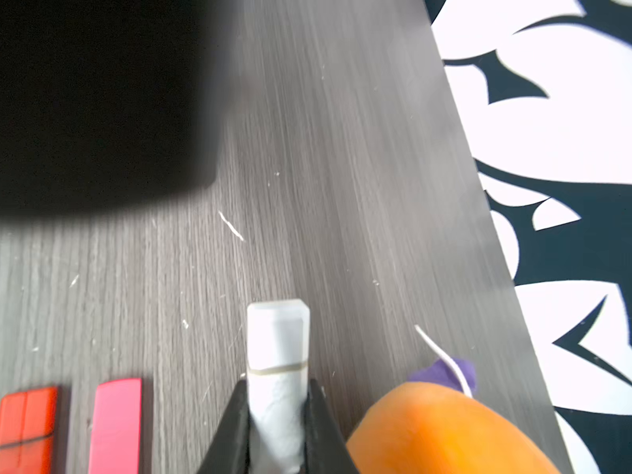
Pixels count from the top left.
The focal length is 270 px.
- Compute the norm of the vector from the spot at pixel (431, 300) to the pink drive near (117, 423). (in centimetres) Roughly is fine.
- 25 cm
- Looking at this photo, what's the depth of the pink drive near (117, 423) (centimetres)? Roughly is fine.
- 10 cm
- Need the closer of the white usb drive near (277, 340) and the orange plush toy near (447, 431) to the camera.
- The white usb drive
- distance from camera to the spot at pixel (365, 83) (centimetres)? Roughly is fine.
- 30 cm
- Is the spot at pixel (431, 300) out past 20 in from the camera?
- No
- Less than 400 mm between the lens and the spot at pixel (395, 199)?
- Yes
